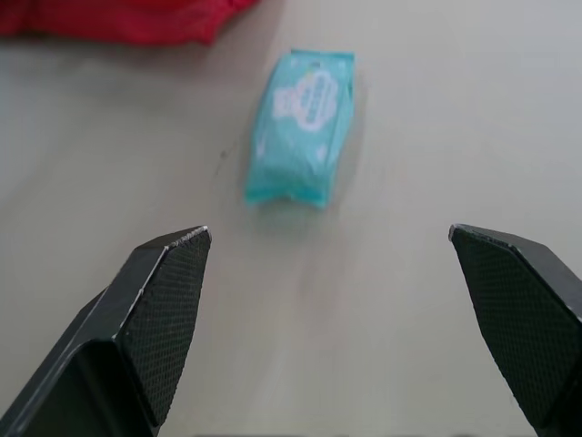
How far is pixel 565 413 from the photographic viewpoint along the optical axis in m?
0.06

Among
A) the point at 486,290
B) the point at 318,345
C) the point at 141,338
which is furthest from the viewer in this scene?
the point at 318,345

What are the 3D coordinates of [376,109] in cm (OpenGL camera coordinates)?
(5.3, 6.7, -22.1)

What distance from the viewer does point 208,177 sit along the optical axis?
0.20 meters

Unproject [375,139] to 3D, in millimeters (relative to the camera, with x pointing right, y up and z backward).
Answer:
(49, 46, -211)

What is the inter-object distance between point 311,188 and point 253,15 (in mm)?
164

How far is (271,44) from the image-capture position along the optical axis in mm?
250

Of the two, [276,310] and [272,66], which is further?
[272,66]

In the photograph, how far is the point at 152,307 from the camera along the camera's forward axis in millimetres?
65

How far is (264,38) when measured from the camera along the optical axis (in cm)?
25.3

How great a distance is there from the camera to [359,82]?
0.23 m

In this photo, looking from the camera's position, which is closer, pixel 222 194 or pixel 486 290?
pixel 486 290

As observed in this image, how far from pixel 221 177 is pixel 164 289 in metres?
0.14

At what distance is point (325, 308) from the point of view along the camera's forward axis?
165 millimetres

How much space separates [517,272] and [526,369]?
0.062 feet

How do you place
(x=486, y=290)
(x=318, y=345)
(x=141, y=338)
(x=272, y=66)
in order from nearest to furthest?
(x=141, y=338) < (x=486, y=290) < (x=318, y=345) < (x=272, y=66)

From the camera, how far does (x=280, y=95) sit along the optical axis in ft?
0.66

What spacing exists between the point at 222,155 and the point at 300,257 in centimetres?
7.9

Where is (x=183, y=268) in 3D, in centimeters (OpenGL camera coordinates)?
(-2.5, -1.1, -8.1)

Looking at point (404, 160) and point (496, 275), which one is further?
point (404, 160)

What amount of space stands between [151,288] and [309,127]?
0.14m

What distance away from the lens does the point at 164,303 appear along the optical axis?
0.07 metres
